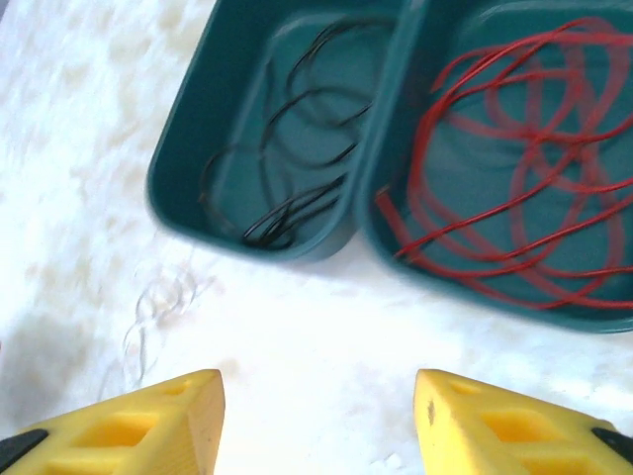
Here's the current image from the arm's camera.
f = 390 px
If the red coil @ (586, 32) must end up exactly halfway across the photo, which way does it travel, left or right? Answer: left
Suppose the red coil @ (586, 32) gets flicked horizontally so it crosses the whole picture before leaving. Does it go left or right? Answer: left
